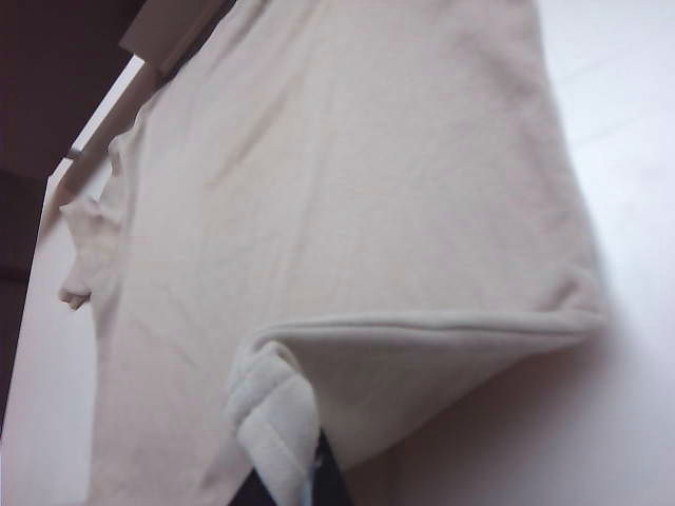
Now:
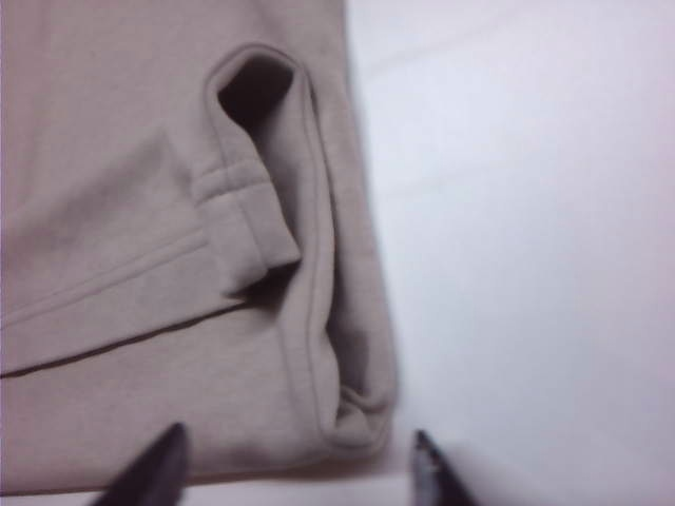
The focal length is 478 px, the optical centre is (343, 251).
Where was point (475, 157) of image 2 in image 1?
[642, 114]
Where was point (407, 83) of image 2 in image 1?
[593, 84]
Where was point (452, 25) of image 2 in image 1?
[621, 49]
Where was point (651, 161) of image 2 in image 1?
out of view
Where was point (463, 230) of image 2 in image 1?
[637, 155]
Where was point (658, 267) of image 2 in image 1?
out of view
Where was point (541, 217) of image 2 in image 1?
out of view
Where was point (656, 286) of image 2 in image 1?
out of view
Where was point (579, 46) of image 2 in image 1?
out of view
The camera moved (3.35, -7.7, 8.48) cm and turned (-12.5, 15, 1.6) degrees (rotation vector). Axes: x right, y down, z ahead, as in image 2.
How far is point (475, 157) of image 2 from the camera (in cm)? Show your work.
Match in image 1: (642, 114)
Lens distortion: small
With the camera's turn undone = (642, 114) rotated by (12.5, -15, -1.6) degrees = (502, 9)
Disparity in y = 9 − 157 = -148 px
Pixels from centre = 9 − 251 = -242 px
Depth = (focal length × move down − pixels from centre × move ahead) / disparity = (478 × (-7.7) − (-242) × 8.48) / (-148) = (-3680.6 − (-2052.16)) / (-148) = -1628.44 / (-148) = 11.0 cm
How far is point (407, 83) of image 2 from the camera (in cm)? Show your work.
Match in image 1: (593, 84)
Lens distortion: small
With the camera's turn undone = (593, 84) rotated by (12.5, -15, -1.6) degrees = (461, -27)
Disparity in y = -27 − 83 = -110 px
Pixels from centre = -27 − 251 = -278 px
Depth = (focal length × move down − pixels from centre × move ahead) / disparity = (478 × (-7.7) − (-278) × 8.48) / (-110) = (-3680.6 − (-2357.44)) / (-110) = -1323.16 / (-110) = 12.0 cm
